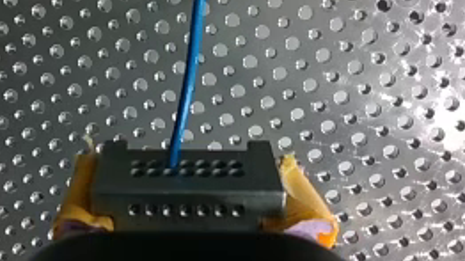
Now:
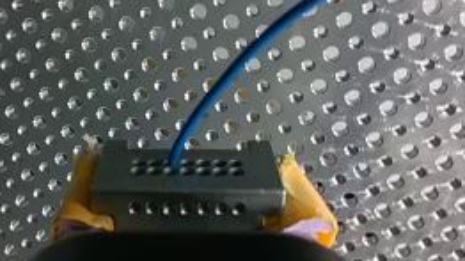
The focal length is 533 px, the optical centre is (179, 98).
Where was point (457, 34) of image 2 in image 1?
[366, 194]
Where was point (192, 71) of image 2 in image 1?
hidden
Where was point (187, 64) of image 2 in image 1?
hidden
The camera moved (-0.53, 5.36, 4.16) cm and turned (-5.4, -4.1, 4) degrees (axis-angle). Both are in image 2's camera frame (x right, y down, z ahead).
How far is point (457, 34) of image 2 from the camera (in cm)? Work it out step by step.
In image 1: (366, 194)
Lens distortion: small
Without the rotation = (366, 194) rotated by (5.4, 4.1, -4) degrees = (412, 130)
Shift in y = 130 − 34 = 96 px
Pixels from centre = 130 − 98 = 32 px
Depth = (focal length × move down − pixels from centre × move ahead) / shift = (533 × 5.36 − 32 × 4.16) / 96 = (2856.88 − 133.12) / 96 = 2723.76 / 96 = 28.4 cm
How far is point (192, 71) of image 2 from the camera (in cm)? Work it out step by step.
In image 1: hidden, so can't triangulate
Estimated depth ≈ 32.3 cm
